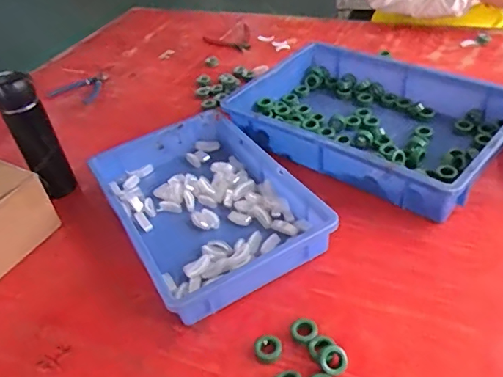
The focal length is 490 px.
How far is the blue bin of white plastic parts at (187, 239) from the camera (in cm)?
73.3
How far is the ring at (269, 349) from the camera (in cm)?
56.3
